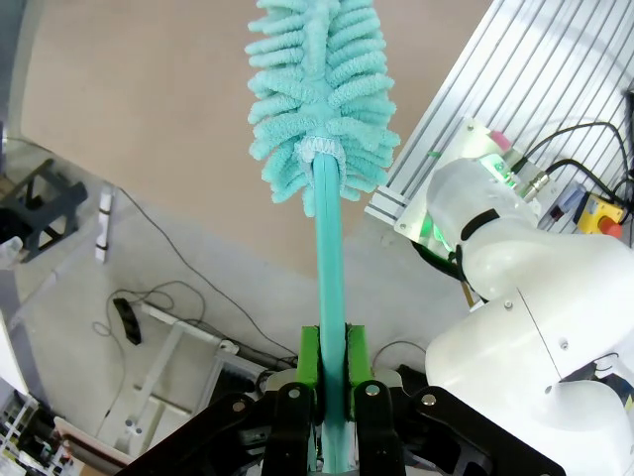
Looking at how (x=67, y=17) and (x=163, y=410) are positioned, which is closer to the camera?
(x=67, y=17)

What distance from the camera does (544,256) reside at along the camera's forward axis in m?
0.315

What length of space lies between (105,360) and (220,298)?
130.7 cm

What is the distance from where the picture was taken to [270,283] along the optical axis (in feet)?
5.512

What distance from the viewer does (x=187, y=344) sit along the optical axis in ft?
6.449

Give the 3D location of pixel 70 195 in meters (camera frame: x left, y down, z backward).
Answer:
(1.219, -0.237, -1.440)

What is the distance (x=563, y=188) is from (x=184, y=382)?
2.356 metres

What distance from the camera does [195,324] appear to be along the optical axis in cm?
188.3

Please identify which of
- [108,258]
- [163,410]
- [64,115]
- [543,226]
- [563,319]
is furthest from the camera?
[163,410]

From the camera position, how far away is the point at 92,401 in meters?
2.647

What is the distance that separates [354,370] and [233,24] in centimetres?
41.5

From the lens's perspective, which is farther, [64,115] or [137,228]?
[137,228]

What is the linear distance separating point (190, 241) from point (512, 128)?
143.5 cm

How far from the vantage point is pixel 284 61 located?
126 mm

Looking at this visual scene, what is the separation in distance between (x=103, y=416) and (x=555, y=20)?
13.141ft

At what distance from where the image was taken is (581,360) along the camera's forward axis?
0.841ft

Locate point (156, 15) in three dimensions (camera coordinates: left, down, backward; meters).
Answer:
(0.214, -0.295, -0.362)

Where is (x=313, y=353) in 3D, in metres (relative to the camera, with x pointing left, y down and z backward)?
(0.003, 0.039, -0.126)

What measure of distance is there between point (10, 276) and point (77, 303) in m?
0.748

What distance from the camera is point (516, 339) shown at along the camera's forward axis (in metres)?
0.281

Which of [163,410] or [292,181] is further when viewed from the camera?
[163,410]

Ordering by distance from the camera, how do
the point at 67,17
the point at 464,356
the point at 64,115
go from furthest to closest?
the point at 64,115, the point at 67,17, the point at 464,356

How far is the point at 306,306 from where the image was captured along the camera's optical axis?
5.668 feet
